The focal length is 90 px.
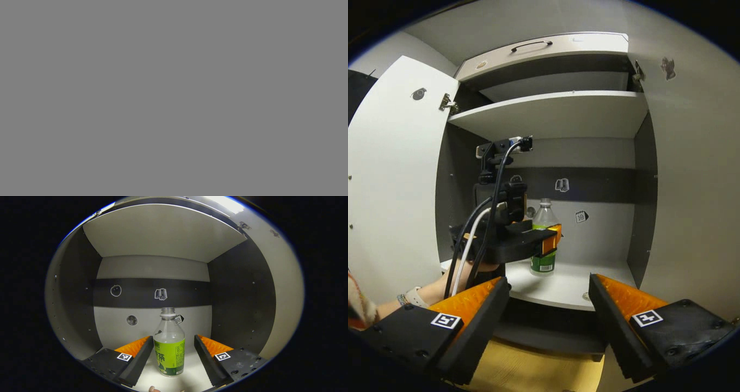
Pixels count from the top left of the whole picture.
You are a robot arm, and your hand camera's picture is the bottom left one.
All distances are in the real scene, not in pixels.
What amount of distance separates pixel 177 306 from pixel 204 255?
26.4 cm

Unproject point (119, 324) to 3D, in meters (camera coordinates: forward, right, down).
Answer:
(0.247, -0.190, 0.116)

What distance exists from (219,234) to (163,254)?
230 mm

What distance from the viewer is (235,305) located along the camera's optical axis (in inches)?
9.39

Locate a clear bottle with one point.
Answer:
(168, 348)

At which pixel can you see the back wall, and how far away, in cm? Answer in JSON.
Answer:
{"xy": [152, 324], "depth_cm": 27.8}

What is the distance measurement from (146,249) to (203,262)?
26.8 cm

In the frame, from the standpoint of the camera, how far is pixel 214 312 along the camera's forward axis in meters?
0.345

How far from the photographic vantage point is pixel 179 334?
0.144 m

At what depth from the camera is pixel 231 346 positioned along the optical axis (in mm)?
217

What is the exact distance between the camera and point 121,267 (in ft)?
0.896

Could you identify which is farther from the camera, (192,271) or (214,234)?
(192,271)

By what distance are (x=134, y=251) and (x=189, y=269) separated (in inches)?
9.54

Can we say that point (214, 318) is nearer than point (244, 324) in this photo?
No

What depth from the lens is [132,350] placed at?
0.296 feet

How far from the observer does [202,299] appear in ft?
1.130

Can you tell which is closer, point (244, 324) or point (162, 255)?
point (244, 324)

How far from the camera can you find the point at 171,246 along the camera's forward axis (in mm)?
263

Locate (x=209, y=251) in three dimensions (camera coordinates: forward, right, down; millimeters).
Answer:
(286, 142, -194)
